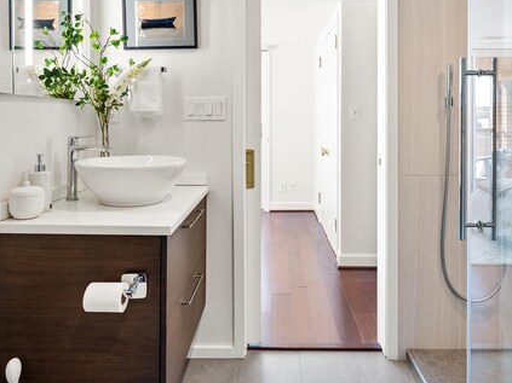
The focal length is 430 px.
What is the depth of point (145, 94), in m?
2.115
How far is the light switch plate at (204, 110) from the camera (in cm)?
221.7
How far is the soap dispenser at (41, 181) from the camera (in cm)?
155.9
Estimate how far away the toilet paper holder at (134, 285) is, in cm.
130.7
